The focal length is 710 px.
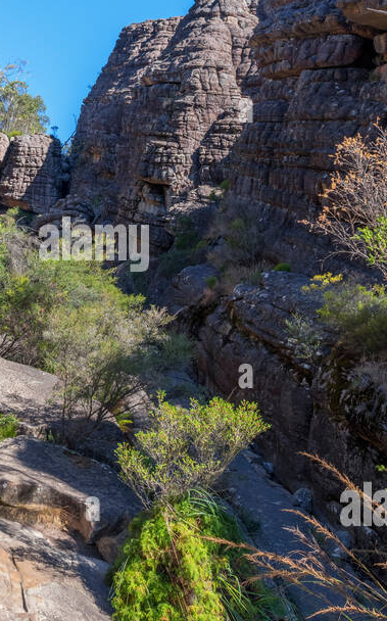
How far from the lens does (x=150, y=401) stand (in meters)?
16.6

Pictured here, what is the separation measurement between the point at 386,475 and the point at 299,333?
6459mm

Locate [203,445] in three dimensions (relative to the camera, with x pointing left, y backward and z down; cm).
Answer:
(-13, -1202, 225)

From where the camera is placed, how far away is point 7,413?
52.2 ft

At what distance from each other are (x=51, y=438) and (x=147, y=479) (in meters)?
5.16

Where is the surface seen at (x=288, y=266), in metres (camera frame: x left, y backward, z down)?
(-3.64, -28.74, -1.79)

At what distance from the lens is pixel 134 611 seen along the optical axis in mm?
11169

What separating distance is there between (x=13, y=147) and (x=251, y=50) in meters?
21.3

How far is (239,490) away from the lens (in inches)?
682

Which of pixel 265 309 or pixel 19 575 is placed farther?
pixel 265 309

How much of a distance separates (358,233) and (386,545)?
228 inches

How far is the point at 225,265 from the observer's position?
3229 cm

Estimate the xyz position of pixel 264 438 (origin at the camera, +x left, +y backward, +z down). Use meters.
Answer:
(-1.96, -20.77, 3.63)

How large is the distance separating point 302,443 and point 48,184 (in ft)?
121

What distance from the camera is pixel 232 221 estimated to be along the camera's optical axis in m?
33.6

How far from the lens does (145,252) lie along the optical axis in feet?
138

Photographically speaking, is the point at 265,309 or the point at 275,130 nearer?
the point at 265,309

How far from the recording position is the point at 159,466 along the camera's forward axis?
11.7m

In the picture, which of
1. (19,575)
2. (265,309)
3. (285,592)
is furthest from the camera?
(265,309)

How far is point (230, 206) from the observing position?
115 feet

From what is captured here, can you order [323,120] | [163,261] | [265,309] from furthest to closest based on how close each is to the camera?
[163,261] → [323,120] → [265,309]

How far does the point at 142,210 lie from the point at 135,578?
34.4m

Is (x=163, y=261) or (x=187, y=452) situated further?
(x=163, y=261)
